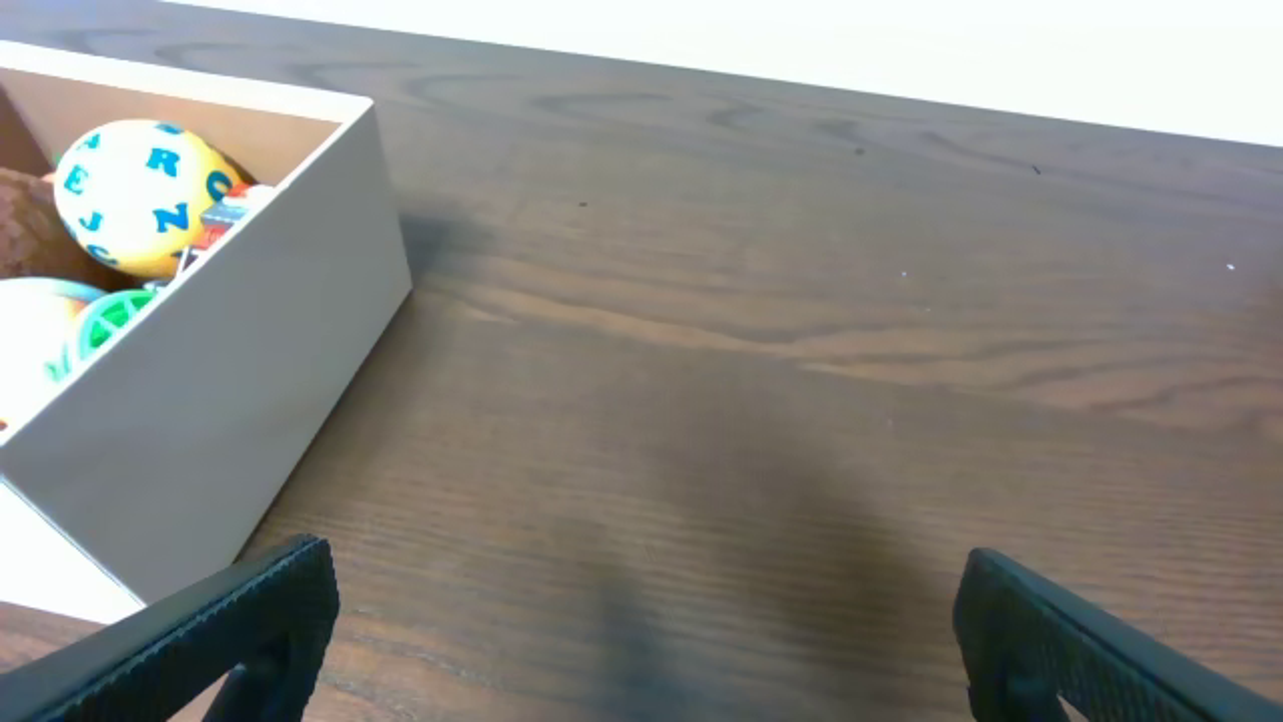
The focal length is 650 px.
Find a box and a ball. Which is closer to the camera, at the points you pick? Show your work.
Box: at (221, 341), depth ≈ 20.3 cm
Ball: at (125, 171), depth ≈ 25.1 cm
Depths: 20.3 < 25.1
Closer: box
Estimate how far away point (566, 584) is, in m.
0.237
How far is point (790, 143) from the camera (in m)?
0.485
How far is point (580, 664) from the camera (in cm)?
21.8
